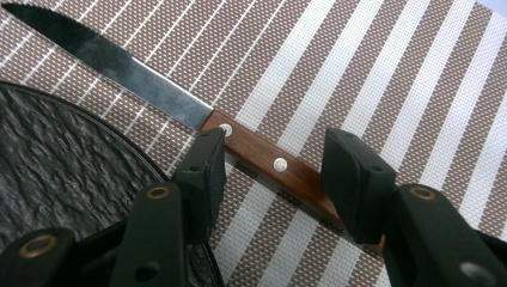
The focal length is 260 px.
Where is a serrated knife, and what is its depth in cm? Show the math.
Position in the image: (179, 104)
Opposite edges: (171, 116), (186, 92)
Apparent size = √((186 - 171)² + (116 - 92)²) = 28 px
Real size ≈ 1.3 cm
Distance = focal length · real size / apparent size = 260 · 1.3 / 28 = 12.1 cm
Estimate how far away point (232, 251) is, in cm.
11.1
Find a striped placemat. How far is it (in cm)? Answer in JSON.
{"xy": [383, 77], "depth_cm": 13.2}
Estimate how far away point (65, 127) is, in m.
0.09
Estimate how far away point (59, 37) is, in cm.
12.0
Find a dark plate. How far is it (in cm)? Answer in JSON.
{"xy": [54, 166], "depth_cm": 9.3}
